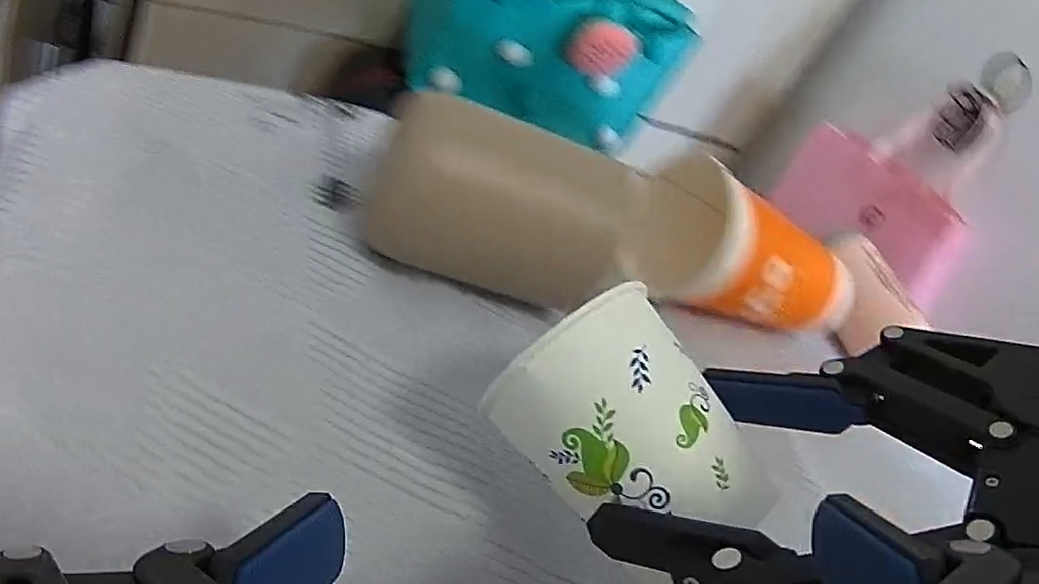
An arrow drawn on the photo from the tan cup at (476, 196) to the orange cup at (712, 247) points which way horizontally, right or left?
Right
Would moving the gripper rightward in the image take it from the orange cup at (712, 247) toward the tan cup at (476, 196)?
No
